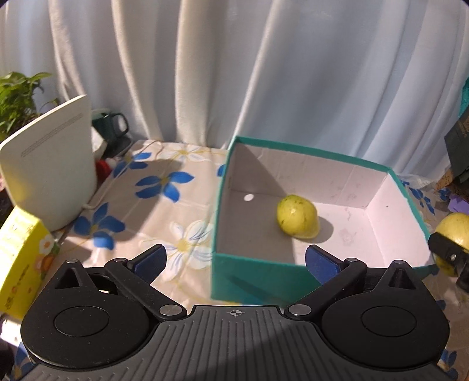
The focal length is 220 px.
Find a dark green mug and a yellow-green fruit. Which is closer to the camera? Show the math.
Dark green mug: at (105, 121), depth ~ 39.6 cm
Yellow-green fruit: at (297, 216), depth ~ 28.8 cm
Comparison: 28.8 < 39.6
Closer: yellow-green fruit
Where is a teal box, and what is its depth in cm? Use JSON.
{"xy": [370, 220], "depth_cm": 36.5}
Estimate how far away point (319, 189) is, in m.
0.368
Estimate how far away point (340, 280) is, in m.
0.076
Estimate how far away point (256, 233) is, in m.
0.325
